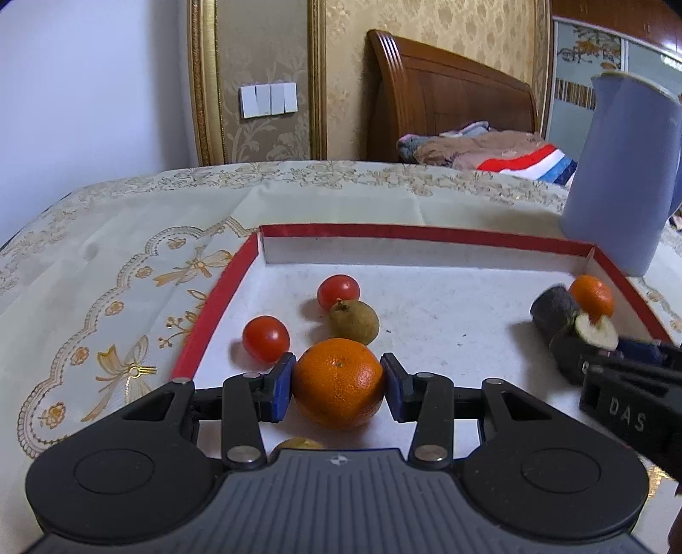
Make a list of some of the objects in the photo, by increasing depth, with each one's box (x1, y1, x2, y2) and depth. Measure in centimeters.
white tray red rim: [170, 223, 672, 379], 14.2 cm
red tomato: [242, 315, 290, 364], 17.0 cm
brown kiwi: [329, 300, 379, 345], 17.9 cm
red tomato: [317, 274, 360, 312], 20.2 cm
white light switch: [240, 86, 259, 118], 71.7 cm
white light switch: [255, 84, 271, 116], 74.0 cm
white light switch: [271, 83, 285, 115], 76.8 cm
white light switch: [283, 82, 298, 113], 81.6 cm
striped cloth: [477, 144, 577, 188], 121.2 cm

